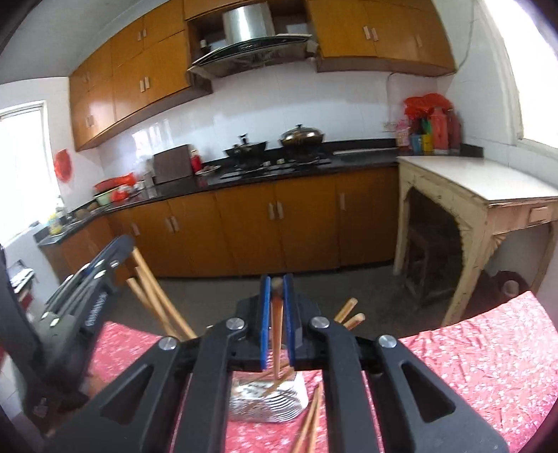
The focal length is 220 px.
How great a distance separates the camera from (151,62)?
1.077 m

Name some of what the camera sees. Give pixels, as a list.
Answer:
- metal wire holder (270, 404)

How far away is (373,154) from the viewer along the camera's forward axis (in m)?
1.345

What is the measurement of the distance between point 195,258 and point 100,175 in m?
1.690

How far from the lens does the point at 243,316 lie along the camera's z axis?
0.085 meters

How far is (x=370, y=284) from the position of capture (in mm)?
1279

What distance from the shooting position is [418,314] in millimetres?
959

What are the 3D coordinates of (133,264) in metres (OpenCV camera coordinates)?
(-1.317, 0.338, 1.635)

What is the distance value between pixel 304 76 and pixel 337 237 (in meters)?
1.244

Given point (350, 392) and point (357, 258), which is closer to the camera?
point (350, 392)

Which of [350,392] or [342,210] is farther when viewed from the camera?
[342,210]

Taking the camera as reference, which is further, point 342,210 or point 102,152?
point 102,152

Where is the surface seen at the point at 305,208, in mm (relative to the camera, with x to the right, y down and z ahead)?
(153, -104, 1270)

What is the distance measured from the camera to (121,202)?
153.7cm

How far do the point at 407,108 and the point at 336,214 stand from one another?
1099 mm

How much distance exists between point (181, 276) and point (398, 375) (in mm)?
1839

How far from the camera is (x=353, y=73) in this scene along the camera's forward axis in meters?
1.332

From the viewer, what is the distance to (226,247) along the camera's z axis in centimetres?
144.2
